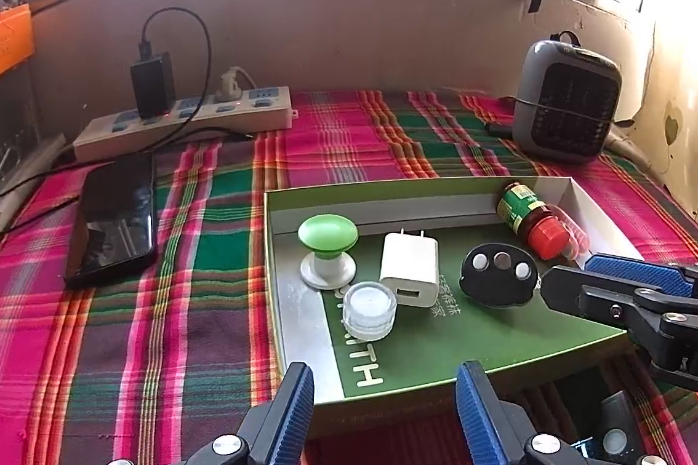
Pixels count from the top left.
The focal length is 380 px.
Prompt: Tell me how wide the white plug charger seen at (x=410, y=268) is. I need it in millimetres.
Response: Measured across, the white plug charger seen at (x=410, y=268) comes to 33 mm.

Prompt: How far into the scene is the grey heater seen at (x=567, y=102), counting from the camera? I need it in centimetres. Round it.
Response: The camera is separated from the grey heater seen at (x=567, y=102) by 33 cm.

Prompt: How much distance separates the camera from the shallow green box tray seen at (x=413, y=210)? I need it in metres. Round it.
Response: The depth of the shallow green box tray seen at (x=413, y=210) is 0.26 m.

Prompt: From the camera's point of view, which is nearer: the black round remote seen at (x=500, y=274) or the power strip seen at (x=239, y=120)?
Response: When the black round remote seen at (x=500, y=274) and the power strip seen at (x=239, y=120) are compared by distance to the camera, the closer is the black round remote.

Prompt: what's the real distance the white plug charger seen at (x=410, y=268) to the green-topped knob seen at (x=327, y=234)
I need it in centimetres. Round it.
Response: From the white plug charger seen at (x=410, y=268) to the green-topped knob seen at (x=327, y=234) it is 5 cm.

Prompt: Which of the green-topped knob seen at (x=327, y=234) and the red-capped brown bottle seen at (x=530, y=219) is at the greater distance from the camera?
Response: As for the green-topped knob seen at (x=327, y=234) and the red-capped brown bottle seen at (x=530, y=219), the farther away is the red-capped brown bottle.

